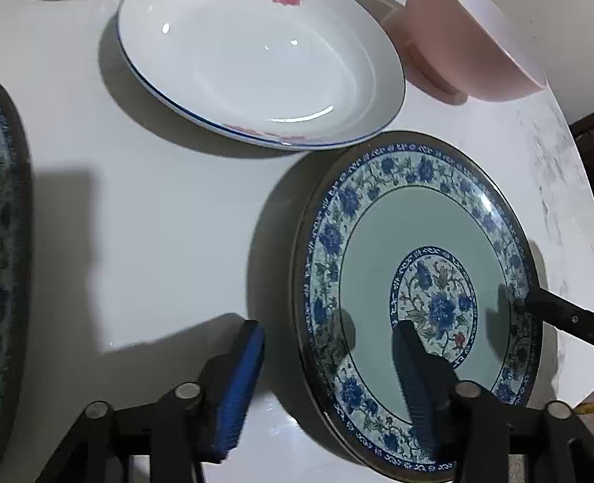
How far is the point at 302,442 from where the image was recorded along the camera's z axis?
121mm

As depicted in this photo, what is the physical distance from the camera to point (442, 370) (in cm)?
8.2

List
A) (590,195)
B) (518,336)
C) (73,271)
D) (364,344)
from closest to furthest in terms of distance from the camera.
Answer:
(73,271) < (364,344) < (518,336) < (590,195)

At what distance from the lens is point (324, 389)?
0.365 feet

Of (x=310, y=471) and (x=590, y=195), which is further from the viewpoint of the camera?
(x=590, y=195)

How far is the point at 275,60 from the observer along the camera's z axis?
0.176 metres

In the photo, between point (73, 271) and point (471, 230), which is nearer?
point (73, 271)

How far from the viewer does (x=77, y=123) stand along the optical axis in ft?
0.390

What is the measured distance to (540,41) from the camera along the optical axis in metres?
0.964

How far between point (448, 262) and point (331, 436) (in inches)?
4.67

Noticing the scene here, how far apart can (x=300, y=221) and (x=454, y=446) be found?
9.5cm

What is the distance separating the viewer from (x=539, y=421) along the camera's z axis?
0.056m

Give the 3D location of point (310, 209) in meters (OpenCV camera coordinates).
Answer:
(0.005, -0.013, 0.128)

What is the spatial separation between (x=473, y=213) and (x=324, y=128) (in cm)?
11.8

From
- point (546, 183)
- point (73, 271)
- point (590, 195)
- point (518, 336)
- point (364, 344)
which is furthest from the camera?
point (590, 195)

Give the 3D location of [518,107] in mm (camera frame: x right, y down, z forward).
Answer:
(298, -188, 340)

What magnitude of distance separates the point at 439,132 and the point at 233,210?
176mm

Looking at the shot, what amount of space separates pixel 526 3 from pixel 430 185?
141.1 cm

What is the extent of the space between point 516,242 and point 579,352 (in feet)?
0.703

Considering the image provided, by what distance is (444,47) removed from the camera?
0.187 meters

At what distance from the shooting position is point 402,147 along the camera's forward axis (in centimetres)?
16.8

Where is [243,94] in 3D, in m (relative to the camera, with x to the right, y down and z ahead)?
(-0.030, -0.077, 0.158)
